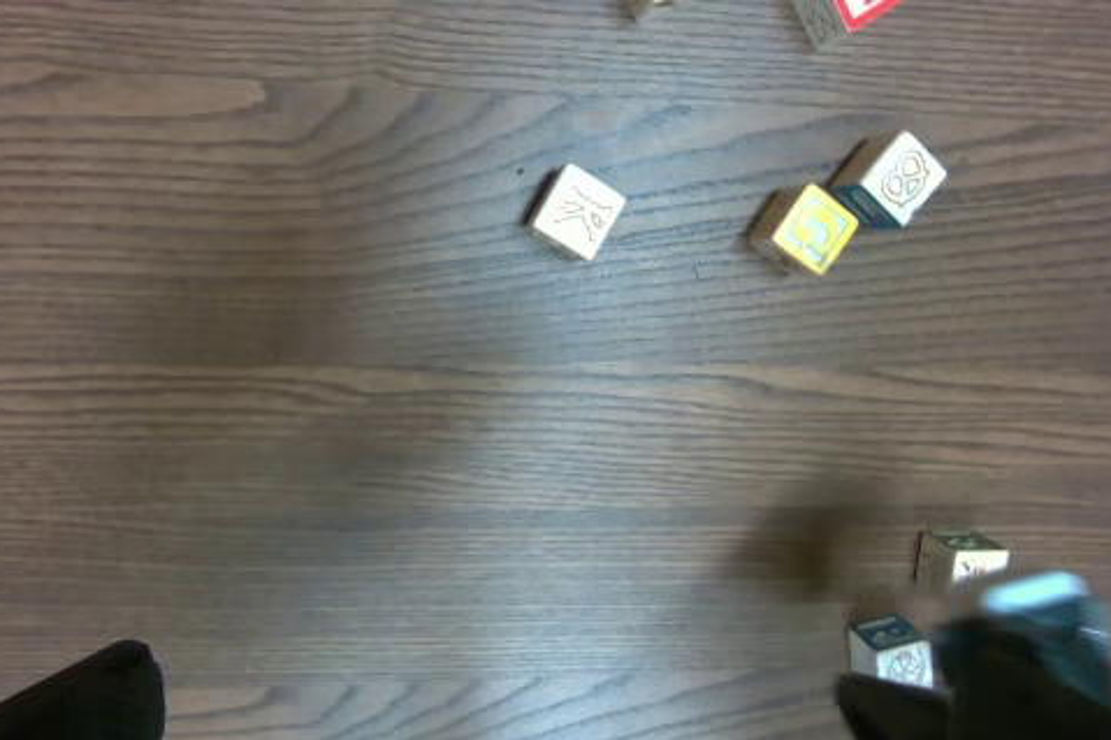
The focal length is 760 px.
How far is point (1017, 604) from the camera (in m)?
0.251
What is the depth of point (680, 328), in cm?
36.1
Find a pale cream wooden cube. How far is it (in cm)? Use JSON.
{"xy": [576, 216], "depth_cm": 31.5}
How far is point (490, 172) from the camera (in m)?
0.336
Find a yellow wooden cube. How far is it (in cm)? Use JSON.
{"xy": [803, 230], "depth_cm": 32.7}
